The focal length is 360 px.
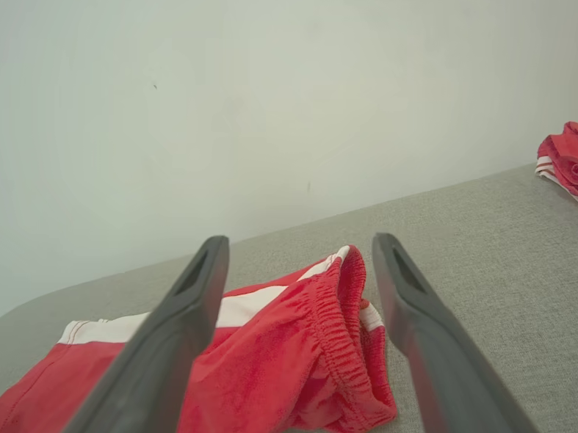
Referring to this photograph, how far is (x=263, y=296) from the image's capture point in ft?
0.93

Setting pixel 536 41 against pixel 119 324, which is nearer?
pixel 119 324

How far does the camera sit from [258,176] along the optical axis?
652mm

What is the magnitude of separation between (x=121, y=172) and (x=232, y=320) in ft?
1.72

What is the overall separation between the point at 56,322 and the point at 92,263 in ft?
1.10

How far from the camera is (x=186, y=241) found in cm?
73.6

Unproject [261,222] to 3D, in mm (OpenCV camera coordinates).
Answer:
(-53, 12, 689)

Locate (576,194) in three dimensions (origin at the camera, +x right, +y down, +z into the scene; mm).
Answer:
(255, -21, 299)

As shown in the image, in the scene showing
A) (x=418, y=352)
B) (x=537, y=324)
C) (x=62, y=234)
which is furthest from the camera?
(x=62, y=234)

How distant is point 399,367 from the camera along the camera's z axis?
219 millimetres

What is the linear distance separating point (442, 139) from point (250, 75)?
0.33 metres

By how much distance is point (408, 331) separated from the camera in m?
0.08

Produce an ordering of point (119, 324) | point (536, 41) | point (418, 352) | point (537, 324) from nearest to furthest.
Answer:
point (418, 352), point (537, 324), point (119, 324), point (536, 41)

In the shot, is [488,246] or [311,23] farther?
[311,23]

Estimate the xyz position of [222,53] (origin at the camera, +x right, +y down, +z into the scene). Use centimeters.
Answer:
(-10.3, -25.5, 58.4)

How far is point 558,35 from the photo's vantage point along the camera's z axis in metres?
0.48

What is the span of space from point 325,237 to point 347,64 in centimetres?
29.3

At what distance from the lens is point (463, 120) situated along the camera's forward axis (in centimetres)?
55.1

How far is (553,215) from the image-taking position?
0.30 m

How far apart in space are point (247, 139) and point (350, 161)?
180mm

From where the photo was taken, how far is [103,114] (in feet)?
2.18
